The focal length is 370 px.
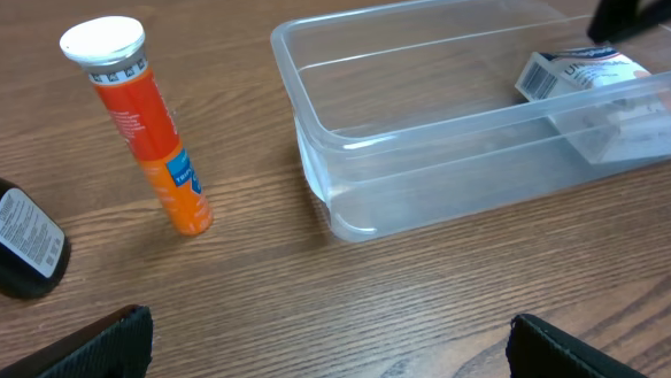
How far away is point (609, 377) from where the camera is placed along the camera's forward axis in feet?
0.208

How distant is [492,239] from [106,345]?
235 mm

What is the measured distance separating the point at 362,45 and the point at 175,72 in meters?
0.239

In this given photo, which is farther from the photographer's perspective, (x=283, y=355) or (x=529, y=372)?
(x=283, y=355)

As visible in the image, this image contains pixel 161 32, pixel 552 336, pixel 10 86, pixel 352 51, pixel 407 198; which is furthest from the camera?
pixel 161 32

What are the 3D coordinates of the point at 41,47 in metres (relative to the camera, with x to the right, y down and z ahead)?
(-0.352, -0.169, 0.439)

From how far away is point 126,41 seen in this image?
158 millimetres

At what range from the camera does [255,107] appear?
0.353m

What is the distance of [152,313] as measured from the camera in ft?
0.725

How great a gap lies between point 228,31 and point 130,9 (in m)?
0.163

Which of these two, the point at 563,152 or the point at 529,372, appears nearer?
the point at 529,372

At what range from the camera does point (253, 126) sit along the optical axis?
0.334 meters

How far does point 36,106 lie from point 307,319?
0.351 meters

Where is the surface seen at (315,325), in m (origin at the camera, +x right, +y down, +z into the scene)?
(-0.012, 0.080, 0.215)

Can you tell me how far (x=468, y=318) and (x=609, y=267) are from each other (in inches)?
4.06

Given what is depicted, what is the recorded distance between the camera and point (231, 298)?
22.7 cm

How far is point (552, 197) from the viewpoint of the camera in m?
0.276

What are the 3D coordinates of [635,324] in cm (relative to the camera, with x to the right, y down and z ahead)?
(17.2, 7.8, 21.3)

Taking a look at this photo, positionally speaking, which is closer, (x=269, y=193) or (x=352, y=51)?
(x=352, y=51)

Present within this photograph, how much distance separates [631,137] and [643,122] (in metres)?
0.014

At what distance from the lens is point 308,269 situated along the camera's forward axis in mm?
239

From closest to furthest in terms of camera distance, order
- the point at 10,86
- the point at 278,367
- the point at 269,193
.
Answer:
the point at 278,367
the point at 269,193
the point at 10,86

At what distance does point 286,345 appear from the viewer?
8.20 inches
